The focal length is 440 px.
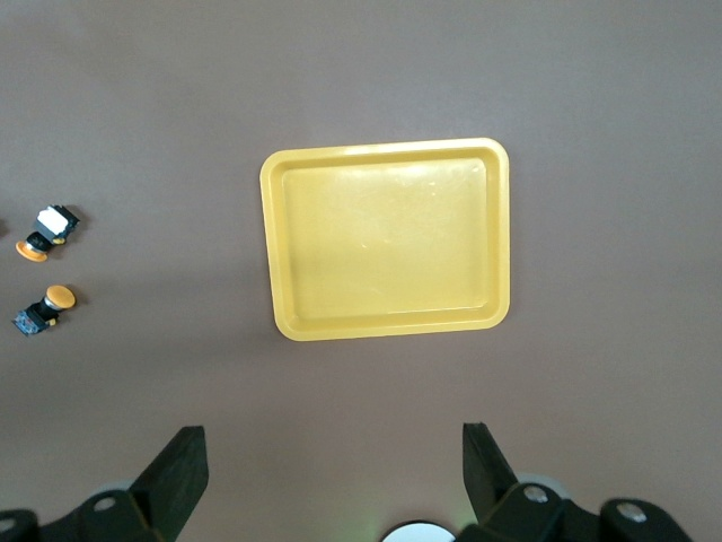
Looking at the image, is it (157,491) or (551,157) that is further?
(551,157)

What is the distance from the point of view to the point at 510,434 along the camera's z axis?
2.240 ft

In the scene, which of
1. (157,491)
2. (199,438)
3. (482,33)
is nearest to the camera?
(157,491)

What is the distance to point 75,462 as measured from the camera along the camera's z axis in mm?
688

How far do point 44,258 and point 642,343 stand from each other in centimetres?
88.3

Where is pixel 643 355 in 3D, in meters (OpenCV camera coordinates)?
(0.427, 0.125, 0.660)

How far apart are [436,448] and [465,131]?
480 mm

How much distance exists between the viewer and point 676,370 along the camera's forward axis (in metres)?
0.665

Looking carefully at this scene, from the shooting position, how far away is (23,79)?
58.1 centimetres

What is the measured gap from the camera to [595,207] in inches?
24.31

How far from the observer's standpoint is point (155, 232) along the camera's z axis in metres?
0.621

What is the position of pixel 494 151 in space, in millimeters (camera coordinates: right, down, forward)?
(176, -162, 585)

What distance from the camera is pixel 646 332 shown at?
0.653 meters

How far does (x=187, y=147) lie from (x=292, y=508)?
58.1cm

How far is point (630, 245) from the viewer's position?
0.628 meters

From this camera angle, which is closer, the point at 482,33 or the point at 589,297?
the point at 482,33

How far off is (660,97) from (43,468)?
1.072 meters

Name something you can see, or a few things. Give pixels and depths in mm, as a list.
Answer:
- yellow buttons (46,233): 590 mm
- yellow tray (387,239): 626 mm
